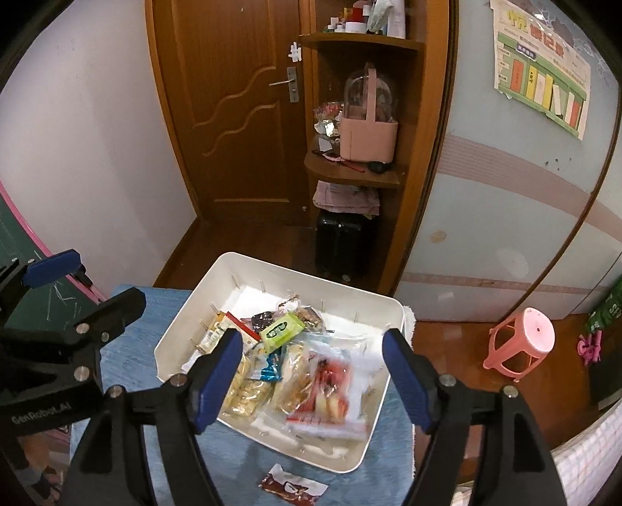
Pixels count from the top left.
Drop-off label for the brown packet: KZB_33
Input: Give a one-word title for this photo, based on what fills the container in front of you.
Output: Snacks
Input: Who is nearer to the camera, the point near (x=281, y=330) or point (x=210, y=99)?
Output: The point near (x=281, y=330).
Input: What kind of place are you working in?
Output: I'm in a room of a home, with a wooden door and corner shelves.
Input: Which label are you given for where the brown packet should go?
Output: KZB_33
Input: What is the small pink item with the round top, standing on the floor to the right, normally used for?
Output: Sitting on
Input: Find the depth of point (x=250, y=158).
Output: 1302 millimetres.
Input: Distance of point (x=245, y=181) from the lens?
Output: 1424 millimetres.
